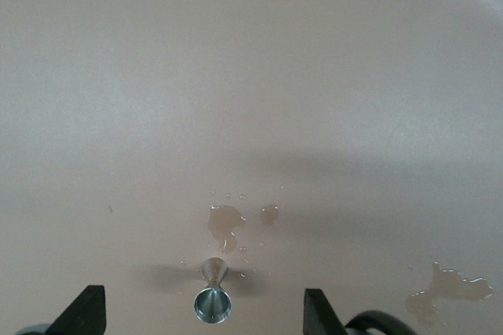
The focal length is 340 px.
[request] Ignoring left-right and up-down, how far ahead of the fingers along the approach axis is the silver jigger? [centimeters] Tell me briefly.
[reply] Looks like 27 centimetres.
